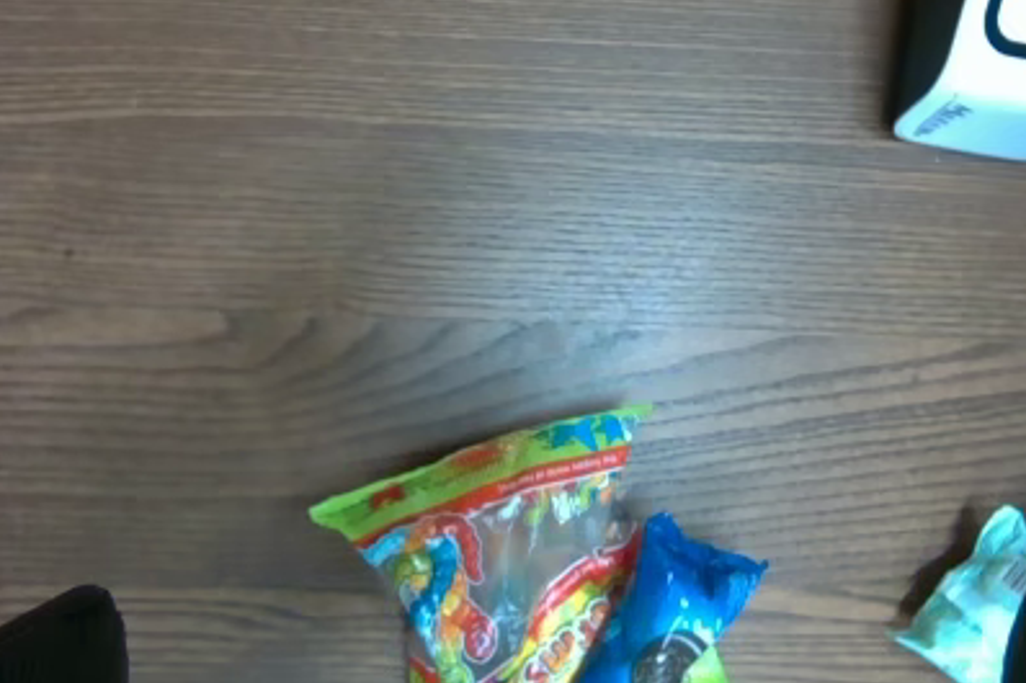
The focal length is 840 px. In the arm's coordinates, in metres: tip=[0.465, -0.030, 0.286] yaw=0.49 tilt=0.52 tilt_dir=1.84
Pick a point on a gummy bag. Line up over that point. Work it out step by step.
Gummy bag: at (493, 534)
Going straight down, the gripper lands at: (473, 451)
Offset right in the image ≈ 0.008 m
Offset up in the image ≈ -0.032 m
Image right, in the arm's axes = (cos(yaw), sin(yaw)) = (cos(0.49), sin(0.49)) = (0.882, 0.471)
Image up, in the arm's axes = (-sin(yaw), cos(yaw)) = (-0.471, 0.882)
Move = offset right · image right + offset up · image up = 0.008 · (0.882, 0.471) + (-0.032) · (-0.471, 0.882) = (0.022, -0.024) m
Goal = tip + move = (0.465, -0.030) + (0.022, -0.024) = (0.487, -0.054) m
Distance to move = √(0.022² + (-0.024)²) = 0.033 m
Already lined up (within 0.02 m)? 0.033 ≥ 0.02, so no
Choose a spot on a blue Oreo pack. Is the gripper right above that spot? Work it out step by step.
Blue Oreo pack: at (694, 581)
Going straight down, the gripper lands at: (473, 451)
Offset right in the image ≈ 0.090 m
Offset up in the image ≈ -0.052 m
Image right, in the arm's axes = (cos(yaw), sin(yaw)) = (cos(0.49), sin(0.49)) = (0.882, 0.471)
Image up, in the arm's axes = (-sin(yaw), cos(yaw)) = (-0.471, 0.882)
Move = offset right · image right + offset up · image up = 0.090 · (0.882, 0.471) + (-0.052) · (-0.471, 0.882) = (0.104, -0.003) m
Goal = tip + move = (0.465, -0.030) + (0.104, -0.003) = (0.569, -0.033) m
Distance to move = √(0.104² + (-0.003)²) = 0.104 m
Lined up (within 0.02 m)? 0.104 ≥ 0.02, so no
